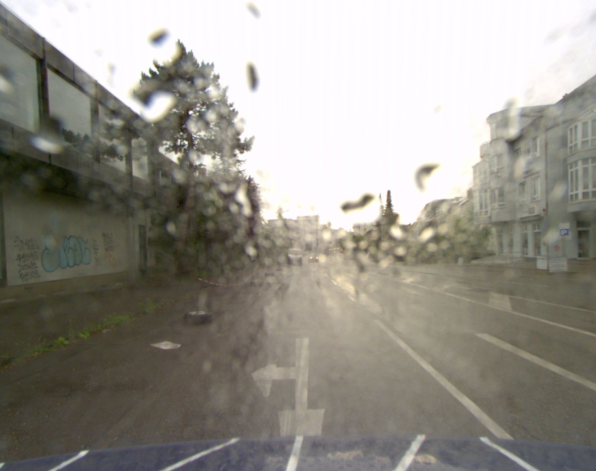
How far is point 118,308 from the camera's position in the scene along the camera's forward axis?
1010 cm

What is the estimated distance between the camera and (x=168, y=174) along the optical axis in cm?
2207

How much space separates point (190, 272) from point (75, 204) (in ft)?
23.1

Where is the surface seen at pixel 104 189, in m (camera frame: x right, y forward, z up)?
(-6.89, 12.97, 1.61)

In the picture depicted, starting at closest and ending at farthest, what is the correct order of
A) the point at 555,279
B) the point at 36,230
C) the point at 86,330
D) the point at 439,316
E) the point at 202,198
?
1. the point at 86,330
2. the point at 439,316
3. the point at 36,230
4. the point at 555,279
5. the point at 202,198

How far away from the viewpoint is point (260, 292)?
585 inches

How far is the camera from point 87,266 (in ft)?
45.3

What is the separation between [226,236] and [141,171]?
270 inches

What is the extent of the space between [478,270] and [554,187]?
7.05 metres

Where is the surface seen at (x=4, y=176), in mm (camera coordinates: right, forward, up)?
(-7255, 9073, 1430)

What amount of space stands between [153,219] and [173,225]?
2104mm

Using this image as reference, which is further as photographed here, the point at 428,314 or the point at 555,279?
the point at 555,279

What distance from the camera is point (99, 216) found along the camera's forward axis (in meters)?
14.9

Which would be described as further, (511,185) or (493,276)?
(511,185)

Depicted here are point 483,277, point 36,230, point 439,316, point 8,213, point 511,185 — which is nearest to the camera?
point 439,316

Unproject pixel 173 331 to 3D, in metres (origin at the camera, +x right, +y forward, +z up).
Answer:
(-2.66, 7.60, -2.05)

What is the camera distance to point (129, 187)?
1469 centimetres

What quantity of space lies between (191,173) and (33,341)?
14341mm

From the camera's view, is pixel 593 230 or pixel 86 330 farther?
pixel 593 230

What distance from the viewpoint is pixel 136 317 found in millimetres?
8908

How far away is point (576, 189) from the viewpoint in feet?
71.7

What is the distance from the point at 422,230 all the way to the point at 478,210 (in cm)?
4371

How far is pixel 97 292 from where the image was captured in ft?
47.4
